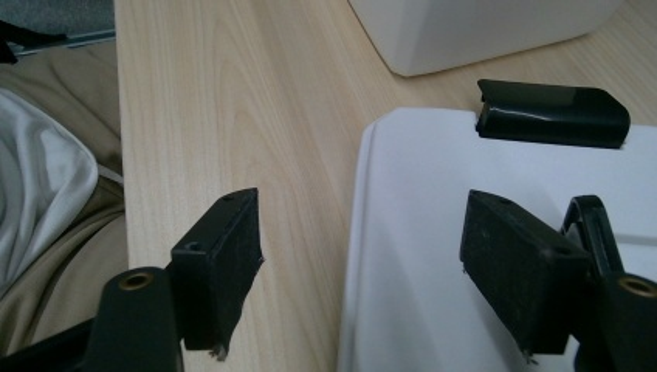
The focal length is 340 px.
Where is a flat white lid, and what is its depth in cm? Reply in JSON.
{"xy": [433, 233], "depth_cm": 14.5}
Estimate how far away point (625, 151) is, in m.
0.161
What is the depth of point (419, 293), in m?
0.134
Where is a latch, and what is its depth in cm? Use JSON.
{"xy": [552, 112], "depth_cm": 16.0}
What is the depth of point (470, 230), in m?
0.094
